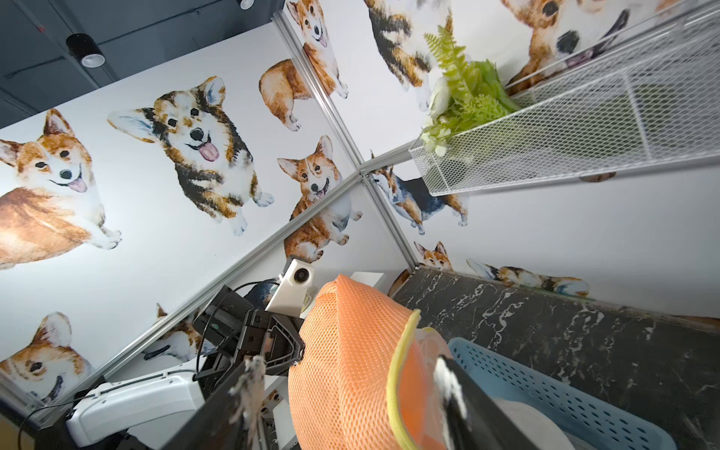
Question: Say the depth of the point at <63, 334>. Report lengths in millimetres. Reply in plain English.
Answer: The point at <63, 334> appears at a camera distance of 594mm.

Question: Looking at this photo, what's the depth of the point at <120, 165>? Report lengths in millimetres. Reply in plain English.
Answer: From where the picture was taken, the point at <120, 165> is about 637mm away.

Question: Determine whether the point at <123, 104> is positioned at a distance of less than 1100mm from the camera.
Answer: yes

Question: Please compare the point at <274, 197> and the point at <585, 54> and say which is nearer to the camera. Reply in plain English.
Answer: Looking at the point at <274, 197> and the point at <585, 54>, what sits nearer the lens is the point at <585, 54>.

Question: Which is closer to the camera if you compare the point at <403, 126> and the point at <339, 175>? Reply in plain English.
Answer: Measured from the camera, the closer of the point at <403, 126> and the point at <339, 175> is the point at <403, 126>.

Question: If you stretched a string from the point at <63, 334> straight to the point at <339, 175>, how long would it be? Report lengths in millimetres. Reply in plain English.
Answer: Taking depth into account, the point at <63, 334> and the point at <339, 175> are 819mm apart.

